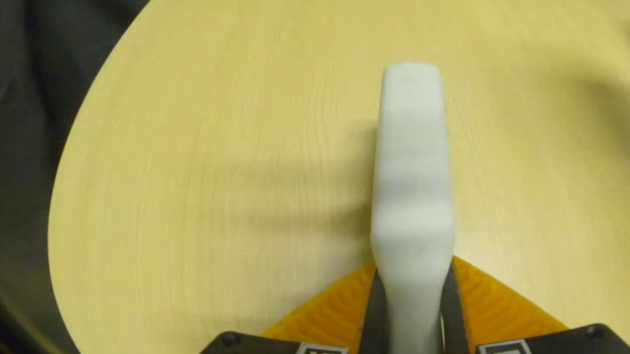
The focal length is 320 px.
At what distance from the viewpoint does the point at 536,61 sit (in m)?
0.288

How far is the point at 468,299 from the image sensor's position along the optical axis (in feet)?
0.362

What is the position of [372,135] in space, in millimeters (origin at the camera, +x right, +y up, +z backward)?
(50, 41, -267)

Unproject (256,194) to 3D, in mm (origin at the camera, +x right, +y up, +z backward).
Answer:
(-49, -17, -255)

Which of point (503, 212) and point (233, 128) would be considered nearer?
point (503, 212)

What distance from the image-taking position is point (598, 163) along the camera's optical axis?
225mm

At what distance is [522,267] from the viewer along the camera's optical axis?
7.97 inches

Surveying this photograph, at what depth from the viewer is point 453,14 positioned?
13.07 inches

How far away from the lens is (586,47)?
29.3cm

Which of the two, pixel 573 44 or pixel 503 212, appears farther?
pixel 573 44

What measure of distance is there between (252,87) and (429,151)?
0.722ft

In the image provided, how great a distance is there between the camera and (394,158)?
139mm

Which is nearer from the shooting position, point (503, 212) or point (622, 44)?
point (503, 212)

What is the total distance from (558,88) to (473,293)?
31.5cm

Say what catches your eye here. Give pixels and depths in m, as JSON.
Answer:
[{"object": "small broom", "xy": [412, 155], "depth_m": 0.137}]

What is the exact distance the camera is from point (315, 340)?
0.098 m

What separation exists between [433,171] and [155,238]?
234 millimetres

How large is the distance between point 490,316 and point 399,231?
0.180ft
